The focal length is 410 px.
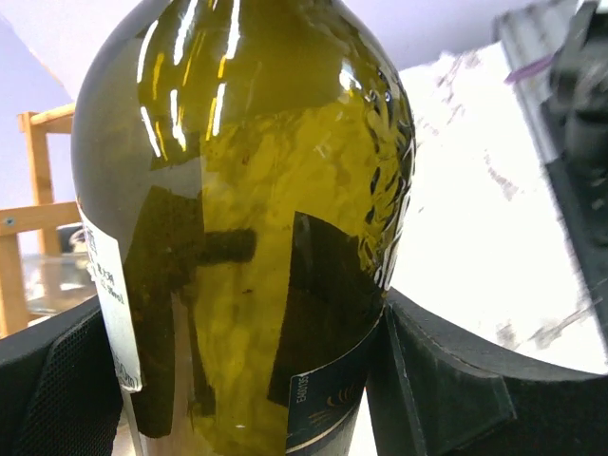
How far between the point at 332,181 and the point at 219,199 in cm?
1.9

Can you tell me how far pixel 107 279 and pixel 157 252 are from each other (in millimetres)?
16

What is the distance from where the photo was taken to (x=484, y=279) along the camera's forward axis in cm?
38.1

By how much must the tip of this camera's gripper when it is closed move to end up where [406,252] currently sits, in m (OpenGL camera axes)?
(0.123, -0.004, -0.280)

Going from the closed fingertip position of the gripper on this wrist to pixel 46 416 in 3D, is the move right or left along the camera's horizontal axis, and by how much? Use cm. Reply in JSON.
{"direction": "left", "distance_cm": 3.1}

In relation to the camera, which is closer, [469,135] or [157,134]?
[157,134]

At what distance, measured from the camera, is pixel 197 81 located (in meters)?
0.061

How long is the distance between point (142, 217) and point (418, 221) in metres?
0.410

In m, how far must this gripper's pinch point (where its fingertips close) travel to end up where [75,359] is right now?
0.068

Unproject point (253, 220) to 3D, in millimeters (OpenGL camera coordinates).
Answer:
(-8, 1, -66)

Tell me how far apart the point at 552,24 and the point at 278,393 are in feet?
2.177

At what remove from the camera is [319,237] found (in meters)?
0.071

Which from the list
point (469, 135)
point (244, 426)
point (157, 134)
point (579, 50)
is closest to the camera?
point (157, 134)

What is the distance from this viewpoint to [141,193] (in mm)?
63

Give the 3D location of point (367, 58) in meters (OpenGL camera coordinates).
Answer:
(0.011, 0.029, -0.072)

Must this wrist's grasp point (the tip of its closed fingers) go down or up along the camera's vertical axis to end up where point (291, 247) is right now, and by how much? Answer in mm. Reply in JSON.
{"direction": "up", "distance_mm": 17}

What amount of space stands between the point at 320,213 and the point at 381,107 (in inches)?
0.85

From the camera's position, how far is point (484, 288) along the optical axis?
37.6cm

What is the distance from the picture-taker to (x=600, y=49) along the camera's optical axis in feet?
1.027

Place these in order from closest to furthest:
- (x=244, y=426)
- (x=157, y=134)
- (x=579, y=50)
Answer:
(x=157, y=134)
(x=244, y=426)
(x=579, y=50)

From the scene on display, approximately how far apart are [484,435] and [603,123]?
0.379m

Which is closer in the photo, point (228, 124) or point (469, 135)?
point (228, 124)

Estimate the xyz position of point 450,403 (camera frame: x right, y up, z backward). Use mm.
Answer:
(27, -32, -78)

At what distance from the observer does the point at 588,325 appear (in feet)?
1.080

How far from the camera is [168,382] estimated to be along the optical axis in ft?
0.258

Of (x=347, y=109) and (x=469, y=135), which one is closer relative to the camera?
(x=347, y=109)

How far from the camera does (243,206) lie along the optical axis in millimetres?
65
